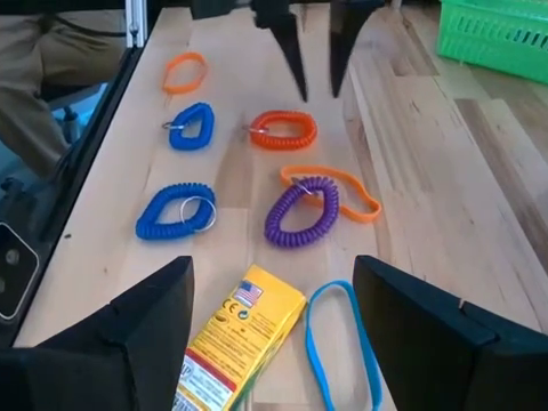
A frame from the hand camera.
Input: how far sideways is the yellow box at pixel [238, 335] from the tool tip
In millimeters, please.
Output: 15 to the left
Input: depth from camera for the yellow box at pixel [238, 335]
In millimeters, please. Digits only.
Output: 194
Input: Using the camera on the wrist, should the hand be nudged up or down to point right at the yellow box at pixel [238, 335]?
Output: down
